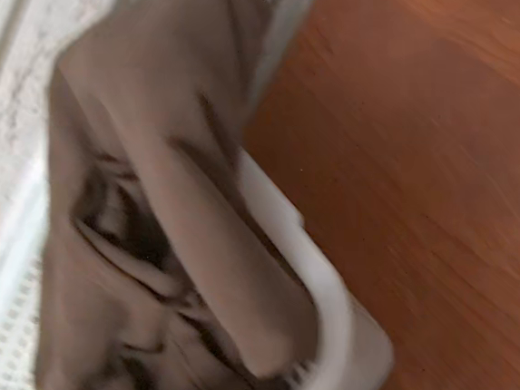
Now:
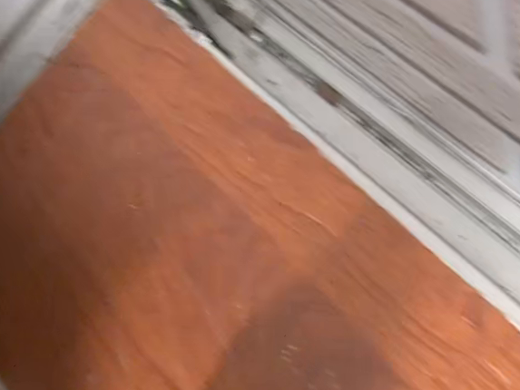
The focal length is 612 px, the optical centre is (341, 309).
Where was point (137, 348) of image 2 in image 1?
[429, 220]
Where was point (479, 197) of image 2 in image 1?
out of view
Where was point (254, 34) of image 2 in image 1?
out of view
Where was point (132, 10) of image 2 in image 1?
out of view
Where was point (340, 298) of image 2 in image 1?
out of view
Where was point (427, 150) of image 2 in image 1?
out of view
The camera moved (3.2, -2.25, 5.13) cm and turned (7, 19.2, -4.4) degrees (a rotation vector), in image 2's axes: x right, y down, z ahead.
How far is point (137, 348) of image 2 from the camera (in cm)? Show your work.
Same point in image 1: (429, 220)
Lens distortion: small, but non-square pixels can throw off triangulation
Depth ≈ 29.1 cm
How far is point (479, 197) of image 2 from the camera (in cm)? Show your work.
Same point in image 1: out of view, so can't triangulate
Depth ≈ 30.8 cm
